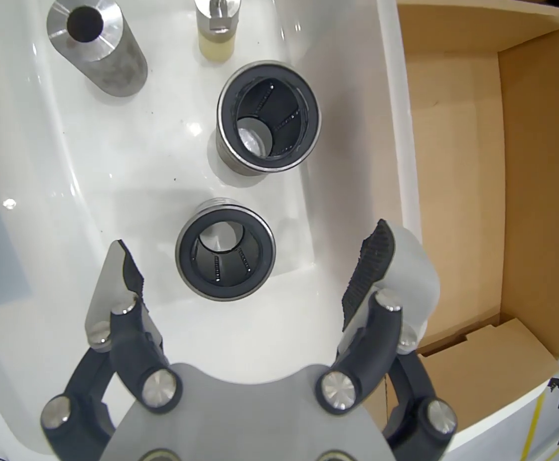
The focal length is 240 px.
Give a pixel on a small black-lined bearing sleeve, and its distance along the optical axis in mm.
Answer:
[226,249], 193 mm

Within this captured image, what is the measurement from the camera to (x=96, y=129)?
153 millimetres

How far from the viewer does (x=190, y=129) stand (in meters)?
0.169

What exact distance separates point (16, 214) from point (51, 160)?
4.7 centimetres

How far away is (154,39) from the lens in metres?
0.152

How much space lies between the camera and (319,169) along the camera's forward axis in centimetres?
17.9

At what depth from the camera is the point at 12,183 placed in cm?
14.3

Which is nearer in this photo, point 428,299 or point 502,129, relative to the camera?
point 428,299

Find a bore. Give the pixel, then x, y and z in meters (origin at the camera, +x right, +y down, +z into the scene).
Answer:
(84, 24), at (-0.098, -0.105, 0.103)

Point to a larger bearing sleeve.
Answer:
(268, 117)

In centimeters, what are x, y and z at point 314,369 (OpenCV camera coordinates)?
(0.9, 3.7, 6.4)

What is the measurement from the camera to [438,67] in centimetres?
20.8

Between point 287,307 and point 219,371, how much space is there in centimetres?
8.4

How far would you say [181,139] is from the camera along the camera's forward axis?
0.553ft

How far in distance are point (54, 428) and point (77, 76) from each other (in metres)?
0.197

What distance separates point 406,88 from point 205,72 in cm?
13.7

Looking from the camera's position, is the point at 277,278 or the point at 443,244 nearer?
the point at 277,278

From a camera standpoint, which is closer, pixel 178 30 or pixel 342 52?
pixel 342 52

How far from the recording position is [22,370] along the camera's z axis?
167 millimetres

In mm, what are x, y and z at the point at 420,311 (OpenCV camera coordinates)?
(48, 28, 85)
